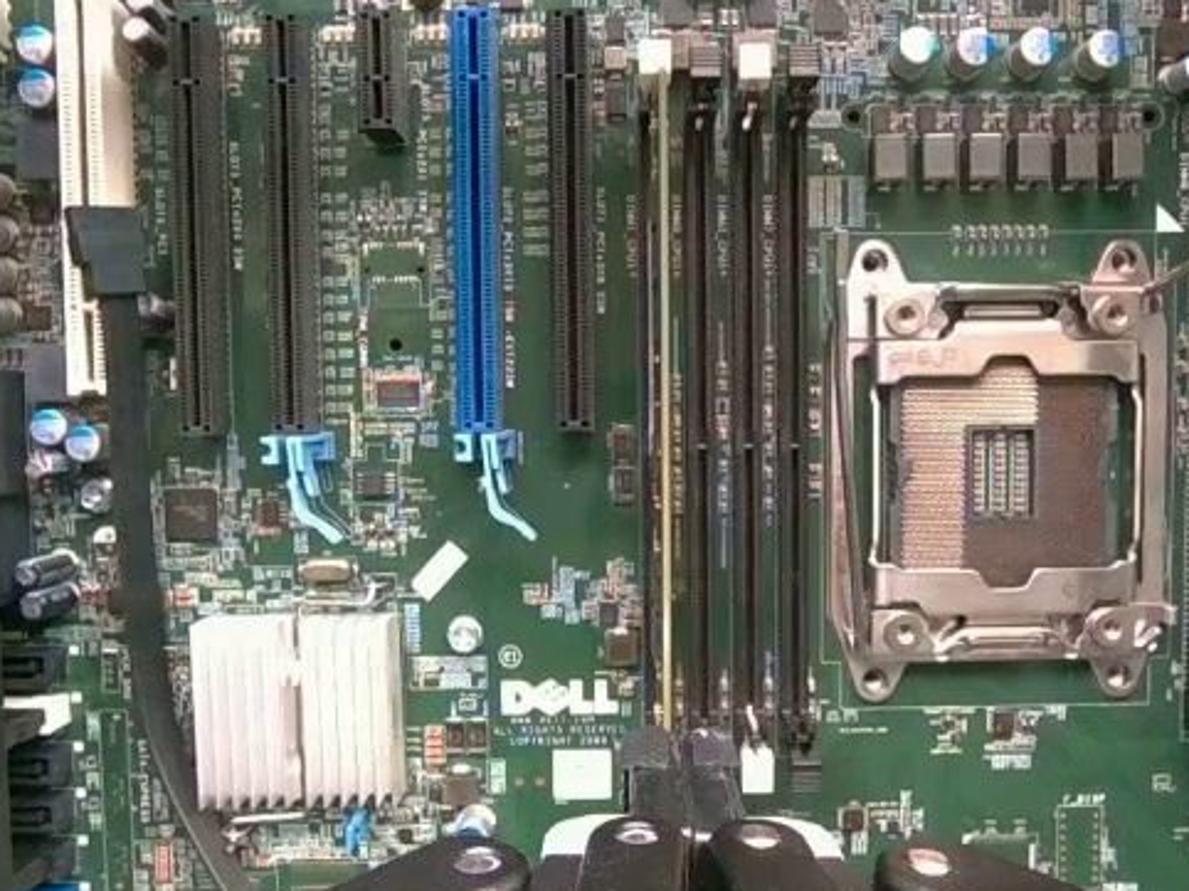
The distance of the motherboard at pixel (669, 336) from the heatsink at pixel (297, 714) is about twelve centimetres.
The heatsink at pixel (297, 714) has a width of five centimetres.
